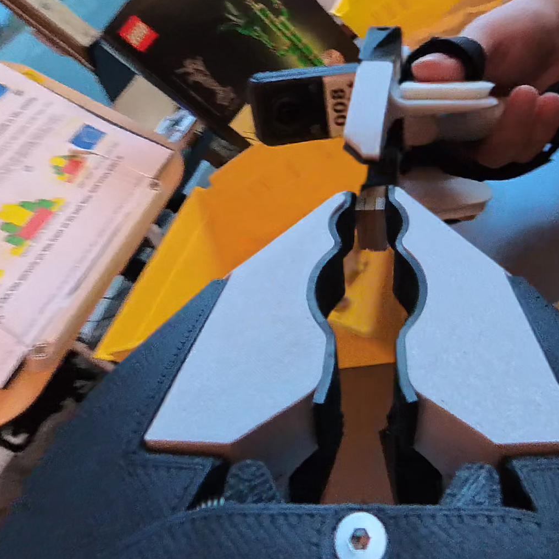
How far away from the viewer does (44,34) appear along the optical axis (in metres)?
3.002

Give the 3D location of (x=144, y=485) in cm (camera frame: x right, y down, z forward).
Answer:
(-1.6, 2.7, 6.8)

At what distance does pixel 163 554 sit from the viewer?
0.057 meters

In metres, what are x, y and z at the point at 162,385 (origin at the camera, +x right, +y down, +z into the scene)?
(-0.017, 0.017, 0.081)

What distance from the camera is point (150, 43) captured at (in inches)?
18.08

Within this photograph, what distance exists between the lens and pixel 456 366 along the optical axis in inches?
2.85

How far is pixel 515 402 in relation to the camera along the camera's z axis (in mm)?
65

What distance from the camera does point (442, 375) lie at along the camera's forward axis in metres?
0.072

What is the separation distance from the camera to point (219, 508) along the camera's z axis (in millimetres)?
59

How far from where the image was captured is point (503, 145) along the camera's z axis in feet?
0.652

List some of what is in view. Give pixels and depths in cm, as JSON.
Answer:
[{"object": "small red square brand logo", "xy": [138, 33], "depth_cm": 45.3}, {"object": "black box", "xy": [217, 26], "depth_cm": 46.8}]
